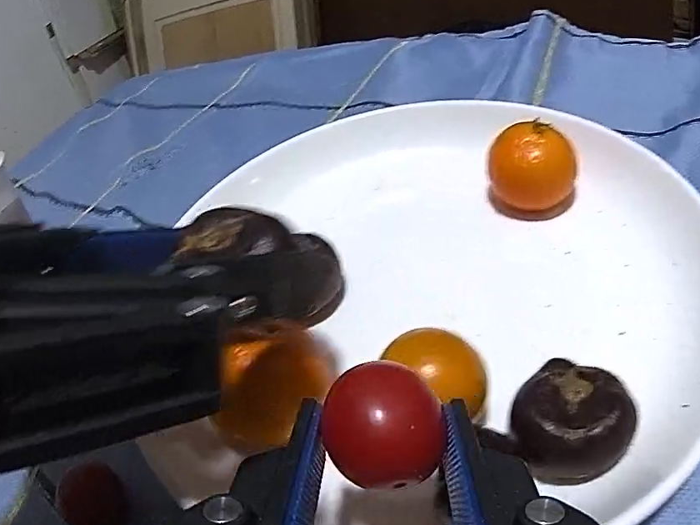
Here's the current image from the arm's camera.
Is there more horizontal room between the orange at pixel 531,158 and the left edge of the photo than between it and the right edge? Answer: yes
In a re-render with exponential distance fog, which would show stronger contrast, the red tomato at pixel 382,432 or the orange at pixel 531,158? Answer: the red tomato
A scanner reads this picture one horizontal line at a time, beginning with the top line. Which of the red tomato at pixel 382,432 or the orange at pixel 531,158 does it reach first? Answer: the orange
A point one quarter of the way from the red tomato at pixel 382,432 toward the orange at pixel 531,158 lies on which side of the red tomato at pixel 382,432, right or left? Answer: right
